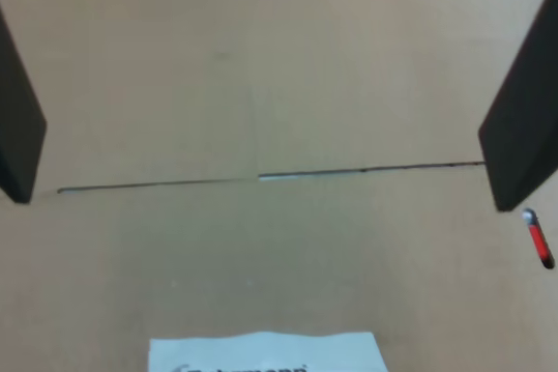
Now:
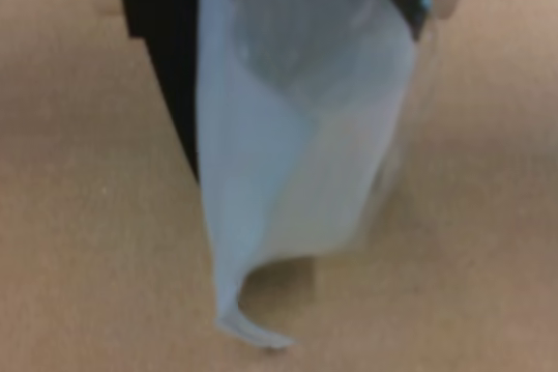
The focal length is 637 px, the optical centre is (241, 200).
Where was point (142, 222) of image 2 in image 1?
out of view
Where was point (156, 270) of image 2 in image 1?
out of view
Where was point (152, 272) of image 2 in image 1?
out of view
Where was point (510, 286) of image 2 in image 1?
out of view
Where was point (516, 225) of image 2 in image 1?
out of view
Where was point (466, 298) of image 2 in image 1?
out of view
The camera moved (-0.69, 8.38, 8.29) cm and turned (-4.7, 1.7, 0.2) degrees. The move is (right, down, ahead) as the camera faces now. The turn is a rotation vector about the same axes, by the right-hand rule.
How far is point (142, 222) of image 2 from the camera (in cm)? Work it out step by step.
In image 1: out of view, so can't triangulate
Depth by eye ≈ 12.3 cm
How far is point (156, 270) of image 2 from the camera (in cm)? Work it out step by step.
In image 1: out of view, so can't triangulate
Depth by eye ≈ 11.8 cm
